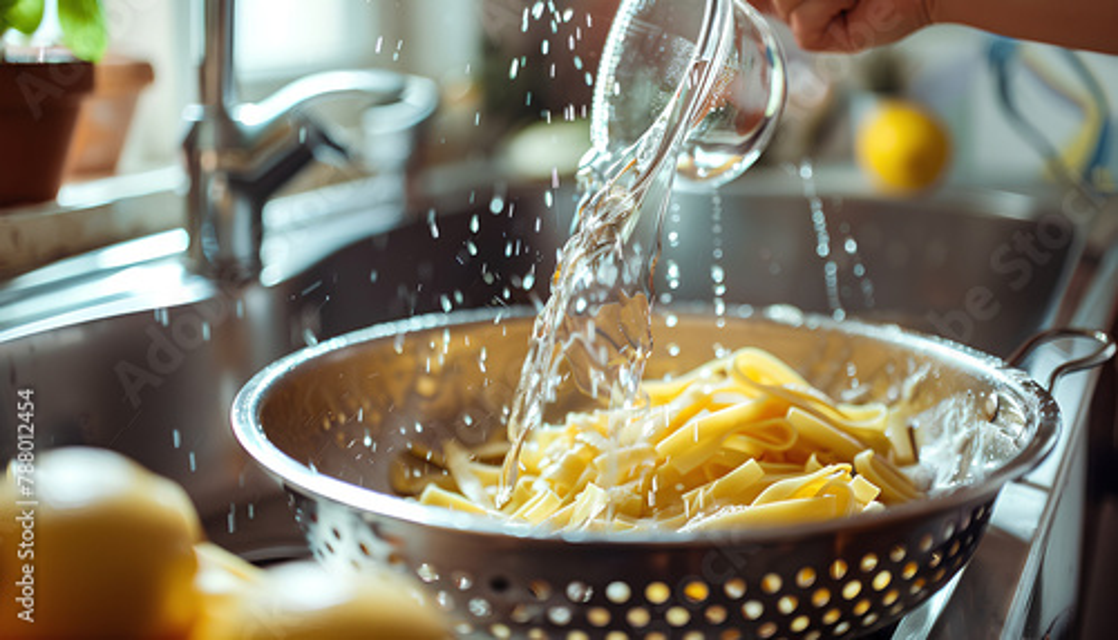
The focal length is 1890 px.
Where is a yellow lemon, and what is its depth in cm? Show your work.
Pixel: (902, 146)
Edges: (861, 121), (942, 171)
Span in pixels = sqrt((942 - 861)^2 + (171 - 121)^2) = 95 px
Physical span: about 6.7 cm
Depth = focal length * physical span / span in pixels = 1890 * 6.7 / 95 = 133.3 cm
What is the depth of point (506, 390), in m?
0.722
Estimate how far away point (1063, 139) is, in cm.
139.5
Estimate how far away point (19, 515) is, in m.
0.453
